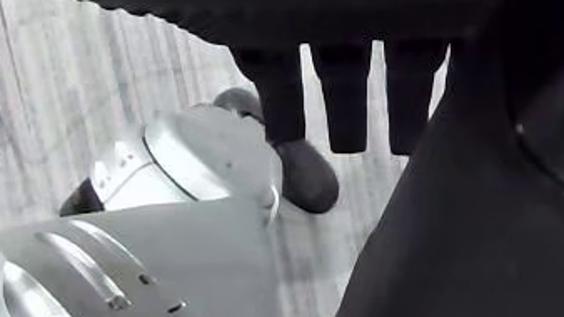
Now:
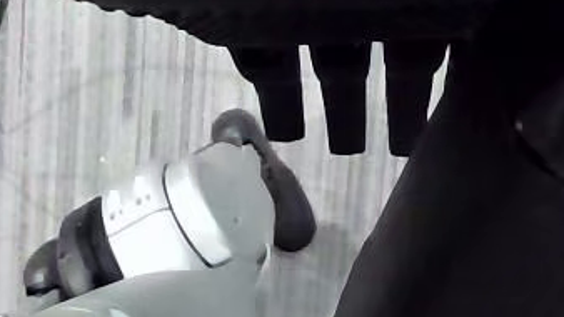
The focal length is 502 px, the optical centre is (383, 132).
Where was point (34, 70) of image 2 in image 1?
[35, 102]
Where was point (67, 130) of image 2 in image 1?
[82, 150]
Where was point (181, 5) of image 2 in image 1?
on the gripper
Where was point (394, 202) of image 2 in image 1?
on the gripper
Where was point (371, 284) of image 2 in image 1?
on the gripper
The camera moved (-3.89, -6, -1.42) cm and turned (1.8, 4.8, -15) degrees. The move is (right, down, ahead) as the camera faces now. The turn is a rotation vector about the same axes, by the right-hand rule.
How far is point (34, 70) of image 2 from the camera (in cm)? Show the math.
In image 1: (35, 102)
Lens distortion: small
With the camera's turn undone = (35, 102) rotated by (-1.8, -4.8, 15) degrees = (-10, 16)
Parallax in y = 16 - 70 = -54 px
Pixels from centre = 16 - 132 = -116 px
Depth = (focal length × move down - pixels from centre × move ahead) / parallax = (502 × (-6) - (-116) × (-1.42)) / (-54) = (-3012 - 164.72) / (-54) = -3176.72 / (-54) = 58.8 cm
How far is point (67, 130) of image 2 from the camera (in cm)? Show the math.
In image 1: (82, 150)
Lens distortion: small
With the camera's turn undone = (82, 150) rotated by (-1.8, -4.8, 15) degrees = (26, 78)
Parallax in y = 78 - 130 = -52 px
Pixels from centre = 78 - 132 = -54 px
Depth = (focal length × move down - pixels from centre × move ahead) / parallax = (502 × (-6) - (-54) × (-1.42)) / (-52) = (-3012 - 76.68) / (-52) = -3088.68 / (-52) = 59.4 cm
